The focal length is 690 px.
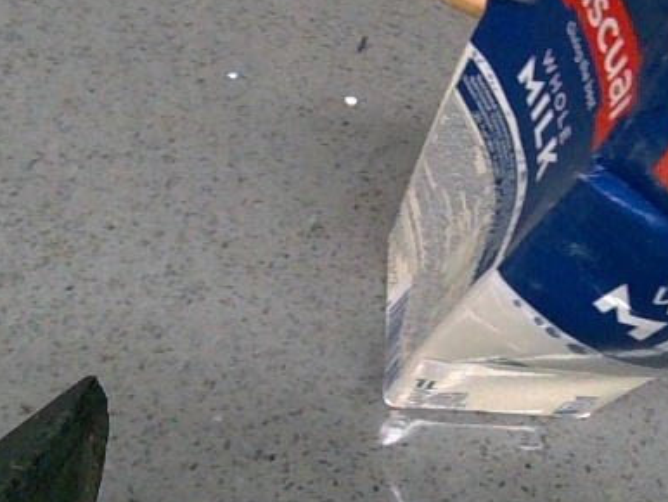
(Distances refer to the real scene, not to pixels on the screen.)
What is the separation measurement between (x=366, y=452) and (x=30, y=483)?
0.538ft

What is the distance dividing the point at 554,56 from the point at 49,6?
26.3cm

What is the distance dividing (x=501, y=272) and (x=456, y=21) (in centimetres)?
22.8

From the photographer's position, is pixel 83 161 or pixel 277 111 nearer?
pixel 83 161

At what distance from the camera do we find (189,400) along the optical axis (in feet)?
0.765

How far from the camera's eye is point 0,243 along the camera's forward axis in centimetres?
25.8

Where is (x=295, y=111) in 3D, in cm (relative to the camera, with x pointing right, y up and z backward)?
(-1.7, 6.0, -30.0)

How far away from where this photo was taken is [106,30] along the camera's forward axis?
31.6 cm

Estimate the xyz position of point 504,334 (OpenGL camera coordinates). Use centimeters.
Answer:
(3.7, -1.9, -15.2)

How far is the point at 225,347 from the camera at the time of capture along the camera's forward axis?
24.4cm

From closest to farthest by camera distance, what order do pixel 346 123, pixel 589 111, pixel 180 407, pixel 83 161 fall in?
pixel 589 111, pixel 180 407, pixel 83 161, pixel 346 123

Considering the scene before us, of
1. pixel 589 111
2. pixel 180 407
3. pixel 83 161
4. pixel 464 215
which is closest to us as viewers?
pixel 589 111

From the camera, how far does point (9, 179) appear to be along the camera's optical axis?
27.3 cm

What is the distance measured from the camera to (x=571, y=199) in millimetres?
117

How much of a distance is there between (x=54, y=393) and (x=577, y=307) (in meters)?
0.177

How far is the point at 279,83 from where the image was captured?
30.7cm

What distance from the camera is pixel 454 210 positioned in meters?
0.199

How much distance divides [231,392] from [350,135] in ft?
0.400

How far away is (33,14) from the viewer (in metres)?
0.318

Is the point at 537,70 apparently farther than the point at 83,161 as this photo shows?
No

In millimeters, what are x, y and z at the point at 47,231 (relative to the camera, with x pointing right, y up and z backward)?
(-109, 7, -262)

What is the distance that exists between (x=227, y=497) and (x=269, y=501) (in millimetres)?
13
